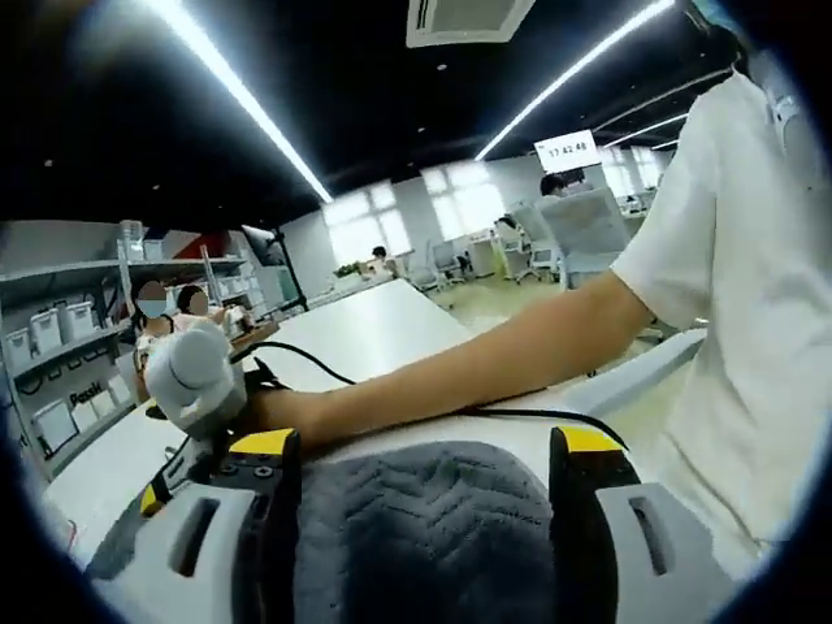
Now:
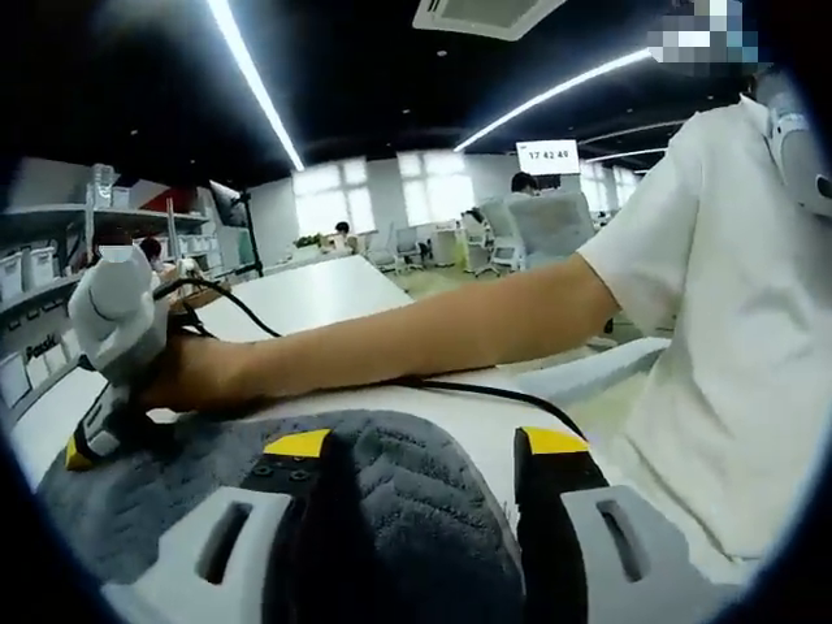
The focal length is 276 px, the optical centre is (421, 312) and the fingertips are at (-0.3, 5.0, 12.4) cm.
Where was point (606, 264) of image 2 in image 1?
[636, 277]
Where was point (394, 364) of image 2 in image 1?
[459, 397]
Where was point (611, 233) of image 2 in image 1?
[638, 245]
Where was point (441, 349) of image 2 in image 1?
[498, 378]
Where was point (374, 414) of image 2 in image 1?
[449, 446]
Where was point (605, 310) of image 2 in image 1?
[639, 320]
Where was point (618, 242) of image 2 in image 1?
[644, 254]
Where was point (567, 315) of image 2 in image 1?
[604, 331]
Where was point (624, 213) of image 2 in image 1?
[646, 222]
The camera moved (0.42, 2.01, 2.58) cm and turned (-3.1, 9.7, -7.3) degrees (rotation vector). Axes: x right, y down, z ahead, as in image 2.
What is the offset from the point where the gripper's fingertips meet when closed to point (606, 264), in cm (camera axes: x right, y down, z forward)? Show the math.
Same point in image 1: (636, 277)
Lens distortion: too large to triangulate
Depth ~ 19.7 cm
Right of the camera ~ 16.1 cm
Down from the camera ~ -4.1 cm
From the fingertips = (right, down, depth) - fingertips = (16.1, -4.1, 19.7) - (-0.3, 5.0, 12.4) = (16.4, -9.1, 7.3) cm
Between the fingers? no
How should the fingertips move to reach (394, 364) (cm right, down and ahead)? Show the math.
Same point in image 1: (459, 397)
Lens distortion: too large to triangulate
Depth ~ 18.2 cm
Right of the camera = (x - centre x) * depth / focal length = (394 - 421) * 18.2 / 276 = -1.8 cm
Down from the camera = (y - centre y) * depth / focal length = (364 - 312) * 18.2 / 276 = 3.4 cm
From the fingertips = (right, down, depth) - fingertips = (-1.8, 3.4, 18.2) - (-0.3, 5.0, 12.4) = (-1.5, -1.6, 5.8) cm
Between the fingers? no
